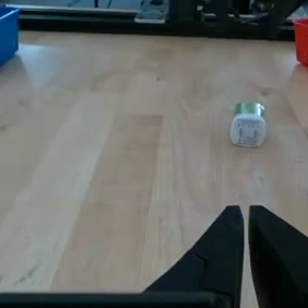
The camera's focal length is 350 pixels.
[INFO] the roll at [248, 127] camera depth (mm): 305
[INFO] the spot at pixel [200, 153] vs the spot at pixel [47, 250] farther: spot at pixel [200, 153]
[INFO] farther from lens, the spot at pixel [237, 131] or the spot at pixel [200, 250]: spot at pixel [237, 131]
[INFO] the spot at pixel [221, 173] depth from viewpoint (mm): 280
[INFO] the spot at pixel [204, 184] camera range (mm): 268
[INFO] 3D dist the spot at pixel [200, 153] to the roll at [248, 127] (mm): 49
[INFO] range to the spot at pixel [201, 163] (mm): 293
